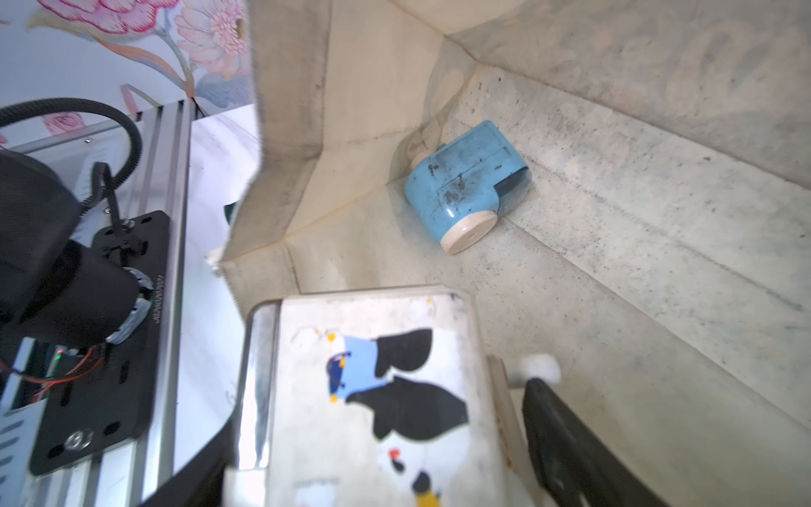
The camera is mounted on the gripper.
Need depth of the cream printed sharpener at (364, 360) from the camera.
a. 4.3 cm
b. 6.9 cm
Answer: b. 6.9 cm
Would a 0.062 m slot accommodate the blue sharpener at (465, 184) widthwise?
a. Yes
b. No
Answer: b. No
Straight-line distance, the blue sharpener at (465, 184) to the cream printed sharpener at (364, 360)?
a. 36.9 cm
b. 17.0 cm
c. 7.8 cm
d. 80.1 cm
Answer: b. 17.0 cm
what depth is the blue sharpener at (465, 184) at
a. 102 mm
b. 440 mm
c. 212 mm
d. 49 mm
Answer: c. 212 mm
